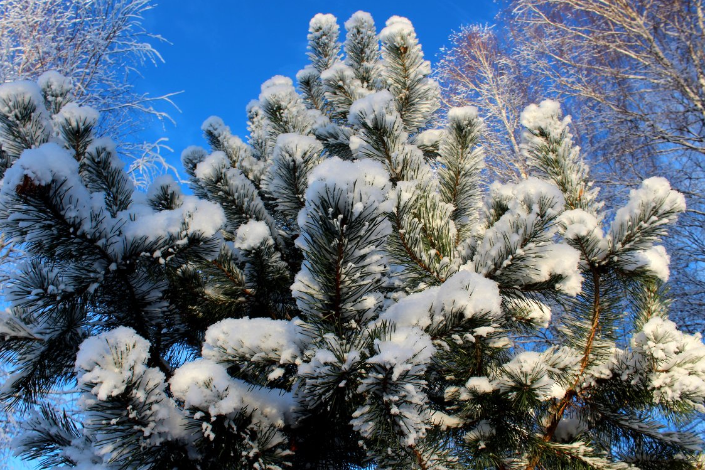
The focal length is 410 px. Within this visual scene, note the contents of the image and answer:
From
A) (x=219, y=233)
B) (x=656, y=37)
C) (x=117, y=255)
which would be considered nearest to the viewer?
(x=117, y=255)

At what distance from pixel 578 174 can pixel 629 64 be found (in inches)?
335

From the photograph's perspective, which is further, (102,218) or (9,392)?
(9,392)

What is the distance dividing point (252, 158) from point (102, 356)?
68.4 inches

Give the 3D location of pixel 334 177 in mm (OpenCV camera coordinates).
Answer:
(-30, -97, 691)

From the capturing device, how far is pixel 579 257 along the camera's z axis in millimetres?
1211

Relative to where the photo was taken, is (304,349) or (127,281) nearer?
(304,349)

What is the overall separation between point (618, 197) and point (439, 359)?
710 centimetres

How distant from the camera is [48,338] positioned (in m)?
1.30

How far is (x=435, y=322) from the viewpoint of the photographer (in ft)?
2.85

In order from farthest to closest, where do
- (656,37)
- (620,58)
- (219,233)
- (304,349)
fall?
(620,58) → (656,37) → (219,233) → (304,349)

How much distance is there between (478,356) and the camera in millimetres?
1216

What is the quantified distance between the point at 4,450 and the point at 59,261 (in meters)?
5.03

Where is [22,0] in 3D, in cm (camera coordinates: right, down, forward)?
(-463, -329, 567)

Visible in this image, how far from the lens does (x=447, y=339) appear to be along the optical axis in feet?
3.13

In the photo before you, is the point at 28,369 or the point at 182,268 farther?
the point at 182,268

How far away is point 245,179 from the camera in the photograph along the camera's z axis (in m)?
1.79

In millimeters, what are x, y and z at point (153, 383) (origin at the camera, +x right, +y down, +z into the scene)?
(-384, 285, 791)

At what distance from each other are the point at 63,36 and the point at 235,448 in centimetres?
726

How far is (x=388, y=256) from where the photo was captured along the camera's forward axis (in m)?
1.27

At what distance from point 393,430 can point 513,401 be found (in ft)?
1.76

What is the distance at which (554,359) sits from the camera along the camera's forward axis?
4.13ft

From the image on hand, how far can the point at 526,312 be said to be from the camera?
155 cm
